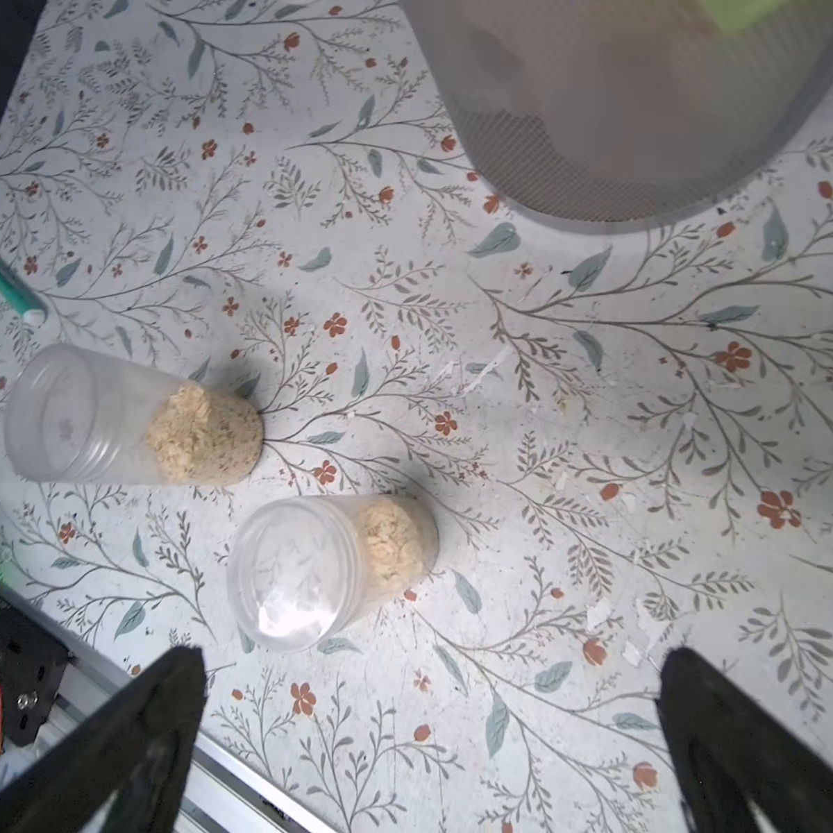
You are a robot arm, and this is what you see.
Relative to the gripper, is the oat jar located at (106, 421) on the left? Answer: yes
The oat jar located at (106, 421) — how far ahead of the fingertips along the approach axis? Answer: 0.133 m
